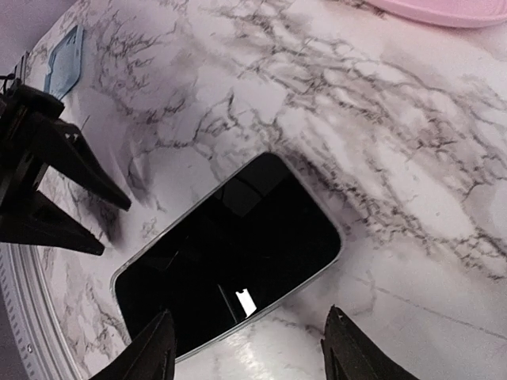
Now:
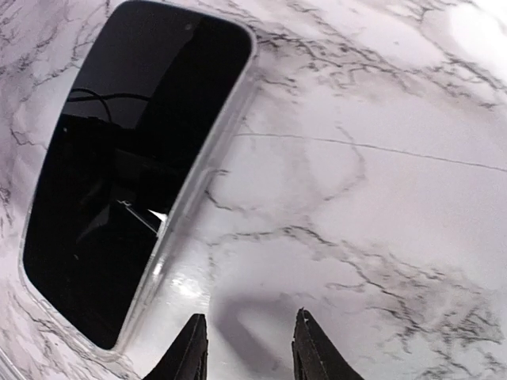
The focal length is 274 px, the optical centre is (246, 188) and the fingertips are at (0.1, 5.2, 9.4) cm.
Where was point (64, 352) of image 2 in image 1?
[116, 343]
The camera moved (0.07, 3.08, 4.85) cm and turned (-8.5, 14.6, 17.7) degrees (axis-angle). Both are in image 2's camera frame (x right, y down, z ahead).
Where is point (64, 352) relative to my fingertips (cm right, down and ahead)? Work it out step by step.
In image 1: (116, 343)
Lens distortion: too large to triangulate
Estimated depth ≈ 11.1 cm
Right of the camera ≈ -10.3 cm
Down from the camera ≈ 9.3 cm
From the fingertips = (right, down, depth) - fingertips = (-10.3, 9.3, 11.1) - (0.1, 5.2, 9.4) = (-10.4, 4.1, 1.7) cm
Between the fingers? no
